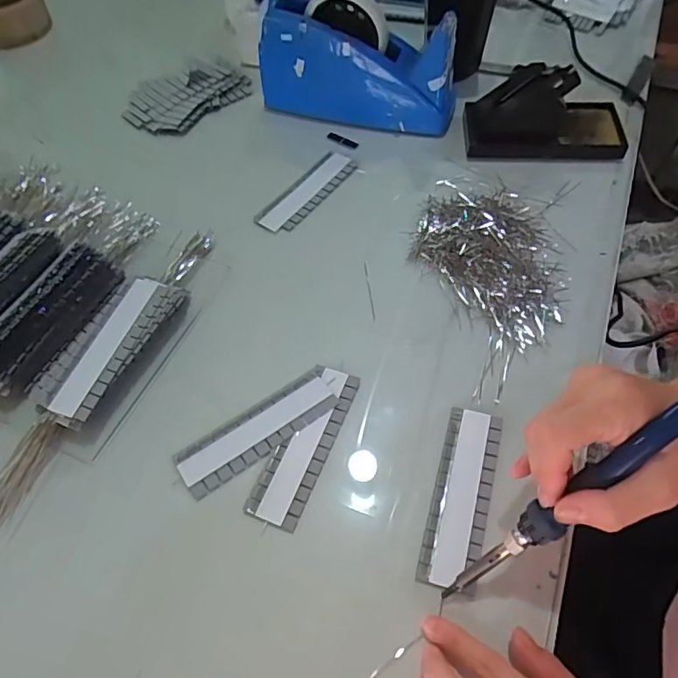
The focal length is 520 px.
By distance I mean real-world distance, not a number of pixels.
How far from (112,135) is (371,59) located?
301 millimetres

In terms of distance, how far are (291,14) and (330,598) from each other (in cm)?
53.4

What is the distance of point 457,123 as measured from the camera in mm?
587

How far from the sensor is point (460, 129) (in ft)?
1.90

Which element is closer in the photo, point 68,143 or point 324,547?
point 324,547

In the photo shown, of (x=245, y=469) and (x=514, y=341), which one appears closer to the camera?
(x=245, y=469)

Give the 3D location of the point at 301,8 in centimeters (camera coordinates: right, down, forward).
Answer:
(-3.7, -33.3, 52.5)

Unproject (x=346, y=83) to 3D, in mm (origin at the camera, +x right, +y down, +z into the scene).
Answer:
(8, -274, 559)

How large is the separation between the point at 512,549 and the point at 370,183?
37.6cm

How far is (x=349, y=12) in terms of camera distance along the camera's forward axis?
0.50 meters

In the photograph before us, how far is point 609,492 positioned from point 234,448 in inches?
9.74

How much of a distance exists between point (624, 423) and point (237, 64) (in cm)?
60.6

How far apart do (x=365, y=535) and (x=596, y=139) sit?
0.47m

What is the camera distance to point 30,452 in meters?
0.39

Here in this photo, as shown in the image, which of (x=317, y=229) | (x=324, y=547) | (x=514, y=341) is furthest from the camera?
(x=317, y=229)

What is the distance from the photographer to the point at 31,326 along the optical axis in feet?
1.34

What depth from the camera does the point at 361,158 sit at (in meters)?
0.56

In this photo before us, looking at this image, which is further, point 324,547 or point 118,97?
point 118,97

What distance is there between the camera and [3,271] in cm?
42.8

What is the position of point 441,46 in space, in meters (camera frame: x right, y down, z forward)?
(0.102, -0.291, 0.519)

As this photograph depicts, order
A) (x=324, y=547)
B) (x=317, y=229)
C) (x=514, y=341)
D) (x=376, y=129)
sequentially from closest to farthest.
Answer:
(x=324, y=547), (x=514, y=341), (x=317, y=229), (x=376, y=129)

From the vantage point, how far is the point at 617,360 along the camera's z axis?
2.665 ft

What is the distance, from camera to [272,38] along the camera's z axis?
535 millimetres
